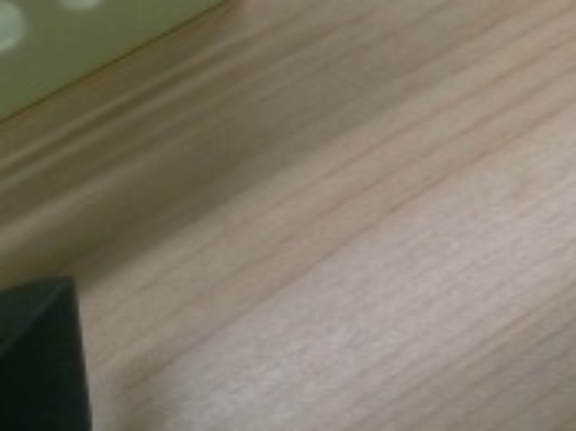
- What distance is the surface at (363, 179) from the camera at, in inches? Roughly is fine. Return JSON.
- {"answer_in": 5}
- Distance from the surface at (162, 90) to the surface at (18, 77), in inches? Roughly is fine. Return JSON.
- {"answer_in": 1}
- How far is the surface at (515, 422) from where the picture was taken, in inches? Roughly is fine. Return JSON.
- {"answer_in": 4}
